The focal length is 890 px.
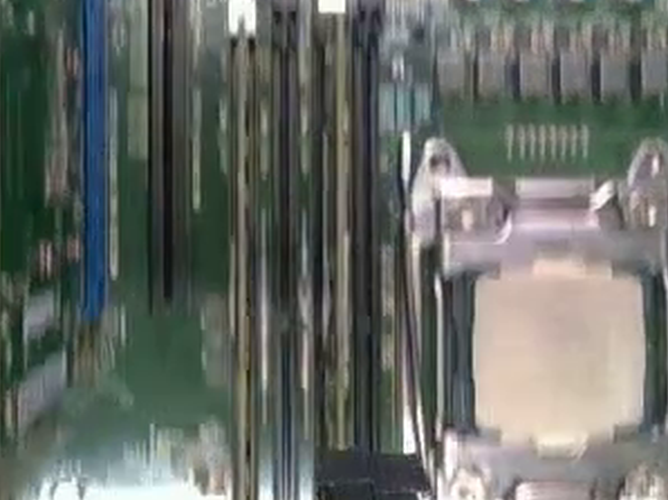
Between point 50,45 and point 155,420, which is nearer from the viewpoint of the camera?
point 50,45

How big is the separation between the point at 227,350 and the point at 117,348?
0.089 feet

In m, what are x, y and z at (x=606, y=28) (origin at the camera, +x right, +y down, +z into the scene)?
(0.070, -0.057, 0.225)

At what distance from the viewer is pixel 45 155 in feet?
0.572

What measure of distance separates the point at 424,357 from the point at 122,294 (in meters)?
0.077

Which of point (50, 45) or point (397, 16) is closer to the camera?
point (50, 45)

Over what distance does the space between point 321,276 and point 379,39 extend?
0.060m

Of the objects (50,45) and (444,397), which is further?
(444,397)

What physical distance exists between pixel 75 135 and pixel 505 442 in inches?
5.03

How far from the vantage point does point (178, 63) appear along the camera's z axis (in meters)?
0.216

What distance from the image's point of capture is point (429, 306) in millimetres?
225

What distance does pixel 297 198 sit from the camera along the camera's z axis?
0.726ft

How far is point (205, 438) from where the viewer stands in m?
0.226

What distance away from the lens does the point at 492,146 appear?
0.226 metres

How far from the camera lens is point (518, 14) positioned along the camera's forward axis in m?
0.223

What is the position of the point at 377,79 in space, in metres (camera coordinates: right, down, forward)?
(0.011, -0.042, 0.219)

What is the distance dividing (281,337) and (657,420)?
97 mm

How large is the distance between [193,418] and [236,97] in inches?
3.16

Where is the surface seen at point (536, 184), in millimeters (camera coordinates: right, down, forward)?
(51, -17, 225)

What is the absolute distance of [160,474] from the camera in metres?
0.226

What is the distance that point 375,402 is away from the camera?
0.227 metres
